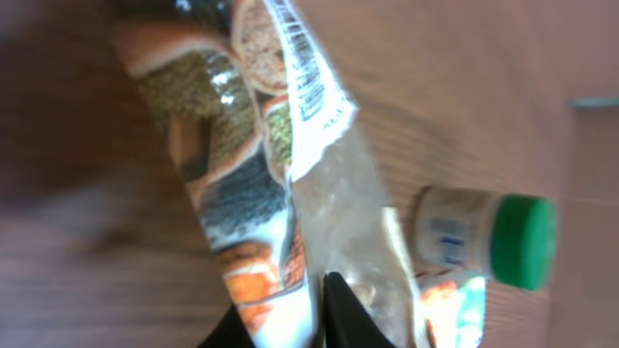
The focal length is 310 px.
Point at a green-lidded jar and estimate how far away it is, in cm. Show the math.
Pixel: (485, 230)
Opposite edges: (479, 273), (491, 192)
Size in pixels = √((491 − 479)² + (273 − 192)²) = 82 px
Real size ≈ 5.8 cm
Depth = focal length × real size ÷ size in pixels = 310 × 5.8 ÷ 82 = 21.9 cm
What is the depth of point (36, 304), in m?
0.106
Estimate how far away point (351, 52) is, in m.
0.206
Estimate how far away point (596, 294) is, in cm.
62.6
